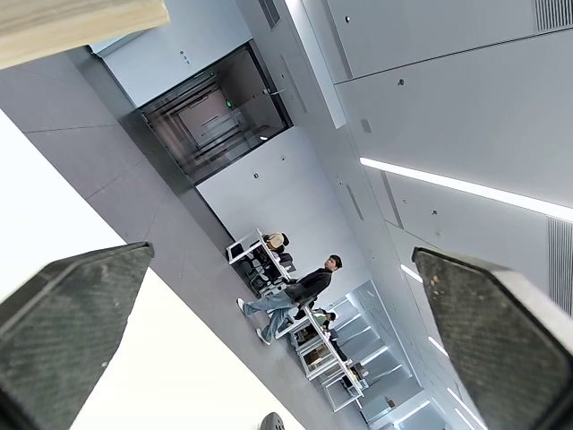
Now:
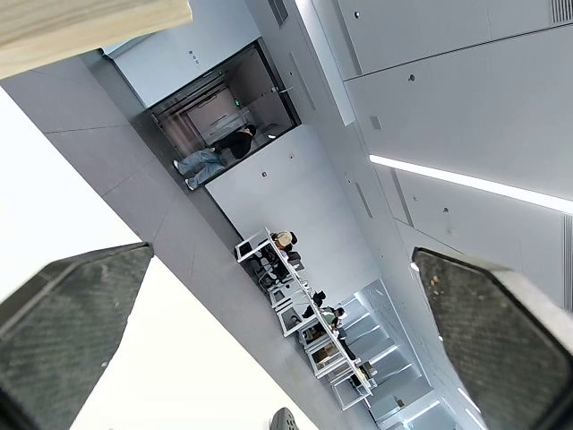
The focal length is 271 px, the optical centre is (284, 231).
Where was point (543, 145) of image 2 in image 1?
[528, 149]
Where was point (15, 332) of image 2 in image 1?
on the gripper
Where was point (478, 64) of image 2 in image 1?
[466, 69]
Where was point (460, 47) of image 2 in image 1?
[448, 52]
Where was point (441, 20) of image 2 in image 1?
[430, 25]
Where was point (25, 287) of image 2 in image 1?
on the gripper
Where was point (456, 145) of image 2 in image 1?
[444, 149]
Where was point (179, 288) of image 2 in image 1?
[166, 293]
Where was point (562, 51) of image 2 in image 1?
[548, 57]
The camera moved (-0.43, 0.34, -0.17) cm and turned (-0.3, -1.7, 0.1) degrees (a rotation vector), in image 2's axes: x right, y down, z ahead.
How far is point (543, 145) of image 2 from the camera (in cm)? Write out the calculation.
Same point in image 1: (528, 149)
Lens distortion: small
Corrected for the turn = (528, 149) rotated by (0.3, 1.7, -0.1) degrees = (543, 145)
Shift in x = 543 − 543 = 0 px, too small to triangulate
Depth by eye ≈ 140.9 cm
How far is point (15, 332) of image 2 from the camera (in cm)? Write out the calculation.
Same point in image 1: it moves with the camera, so can't triangulate
Depth by eye ≈ 5.2 cm
